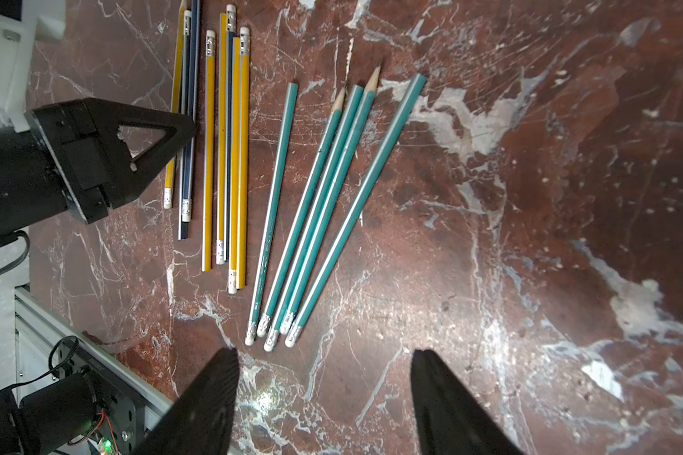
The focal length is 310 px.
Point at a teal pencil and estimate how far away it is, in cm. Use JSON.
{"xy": [416, 84], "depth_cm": 16.6}
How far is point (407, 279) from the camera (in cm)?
17.9
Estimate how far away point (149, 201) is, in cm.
31.3
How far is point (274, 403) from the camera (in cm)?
23.6
